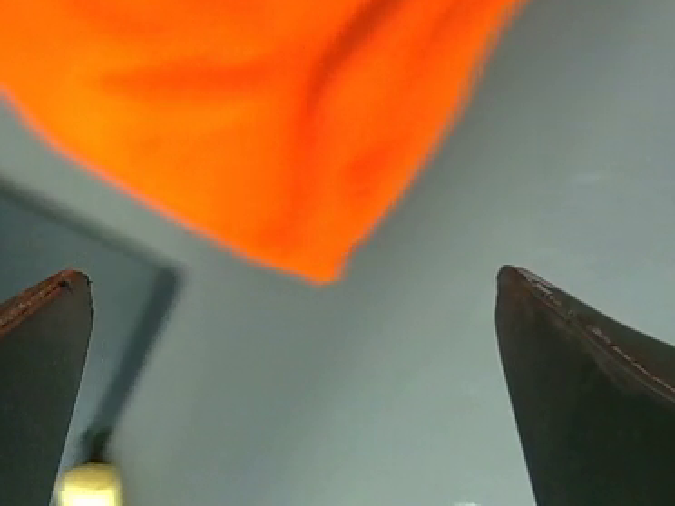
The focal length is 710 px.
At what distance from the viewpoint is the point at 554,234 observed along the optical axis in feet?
0.821

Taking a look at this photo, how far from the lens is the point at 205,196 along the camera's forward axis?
22.3 centimetres

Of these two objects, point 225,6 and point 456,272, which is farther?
point 456,272

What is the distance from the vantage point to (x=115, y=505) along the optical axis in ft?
0.992

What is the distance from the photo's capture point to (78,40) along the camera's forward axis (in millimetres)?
196

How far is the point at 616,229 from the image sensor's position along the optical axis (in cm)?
24.8

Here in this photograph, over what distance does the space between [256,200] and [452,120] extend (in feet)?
0.230

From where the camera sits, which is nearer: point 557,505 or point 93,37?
point 557,505

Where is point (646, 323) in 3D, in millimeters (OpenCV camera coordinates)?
(110, 25, 263)

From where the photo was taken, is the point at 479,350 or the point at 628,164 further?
the point at 479,350

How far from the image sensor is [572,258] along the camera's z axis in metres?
0.254

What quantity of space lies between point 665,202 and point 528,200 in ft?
0.145

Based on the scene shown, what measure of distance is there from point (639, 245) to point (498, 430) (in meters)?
0.091

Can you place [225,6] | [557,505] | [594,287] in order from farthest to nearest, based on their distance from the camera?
[594,287]
[225,6]
[557,505]

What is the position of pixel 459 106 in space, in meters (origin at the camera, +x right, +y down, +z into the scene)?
(0.040, -0.048, 0.232)

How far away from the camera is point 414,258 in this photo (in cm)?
25.7

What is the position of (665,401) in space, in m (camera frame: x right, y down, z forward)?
(0.037, 0.017, 0.085)

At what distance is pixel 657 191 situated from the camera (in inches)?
9.50

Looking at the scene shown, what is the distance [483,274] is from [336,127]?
8.3 centimetres

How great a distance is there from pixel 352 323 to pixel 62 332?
0.153 meters

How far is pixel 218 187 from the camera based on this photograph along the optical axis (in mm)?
221

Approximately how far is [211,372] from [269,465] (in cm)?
5.0

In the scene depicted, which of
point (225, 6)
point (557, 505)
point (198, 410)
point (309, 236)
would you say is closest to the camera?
point (557, 505)
